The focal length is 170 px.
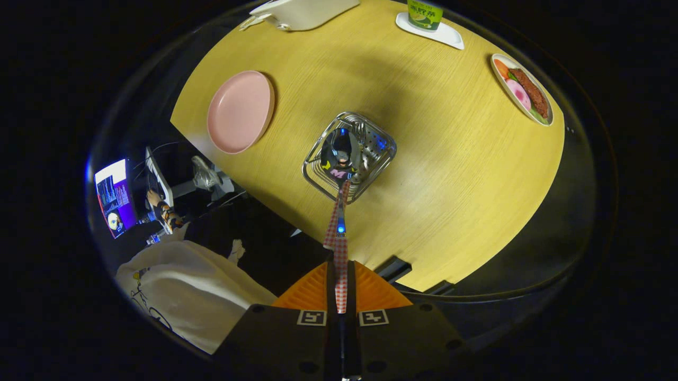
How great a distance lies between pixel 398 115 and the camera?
0.230 m

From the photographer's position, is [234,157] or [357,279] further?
[234,157]

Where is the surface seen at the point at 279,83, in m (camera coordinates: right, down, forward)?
(-0.121, -0.247, 0.241)

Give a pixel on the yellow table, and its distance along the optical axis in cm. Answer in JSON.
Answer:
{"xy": [450, 159], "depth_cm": 23.5}

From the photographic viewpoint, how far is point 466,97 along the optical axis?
7.38 inches

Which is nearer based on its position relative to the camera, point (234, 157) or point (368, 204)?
point (368, 204)

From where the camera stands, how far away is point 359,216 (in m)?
0.300

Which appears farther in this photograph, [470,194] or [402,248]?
[402,248]

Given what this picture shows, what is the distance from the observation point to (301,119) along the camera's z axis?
0.263 m

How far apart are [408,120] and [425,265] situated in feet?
1.045

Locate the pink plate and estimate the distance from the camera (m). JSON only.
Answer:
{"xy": [240, 111], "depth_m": 0.275}

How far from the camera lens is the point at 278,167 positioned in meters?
0.305

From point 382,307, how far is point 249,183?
14.24 inches

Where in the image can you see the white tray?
[446,36]

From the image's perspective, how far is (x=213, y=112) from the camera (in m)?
0.273

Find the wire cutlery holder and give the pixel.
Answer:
(377, 150)

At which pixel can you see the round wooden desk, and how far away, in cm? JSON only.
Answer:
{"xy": [424, 174], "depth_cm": 25.2}

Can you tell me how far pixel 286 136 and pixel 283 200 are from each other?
0.469 ft

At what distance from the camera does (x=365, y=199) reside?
285 millimetres

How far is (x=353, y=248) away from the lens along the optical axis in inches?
13.10

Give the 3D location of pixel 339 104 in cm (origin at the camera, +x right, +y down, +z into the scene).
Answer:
(-0.6, -17.1, 24.1)

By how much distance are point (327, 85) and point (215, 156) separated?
32.7 cm
